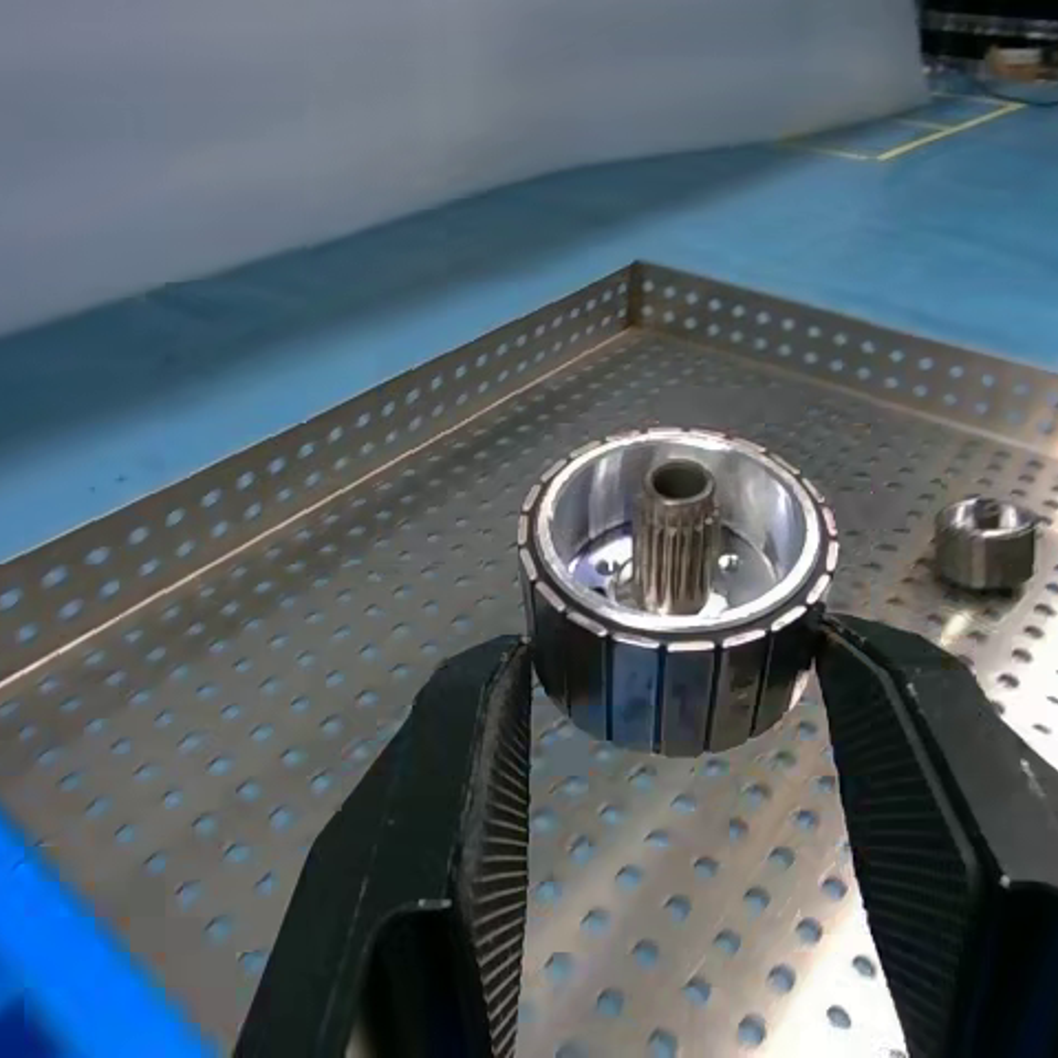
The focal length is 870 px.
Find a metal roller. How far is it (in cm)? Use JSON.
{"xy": [679, 552], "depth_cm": 9.6}
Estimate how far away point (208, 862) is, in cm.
23.0
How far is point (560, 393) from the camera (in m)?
0.427
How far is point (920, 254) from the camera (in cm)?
58.5
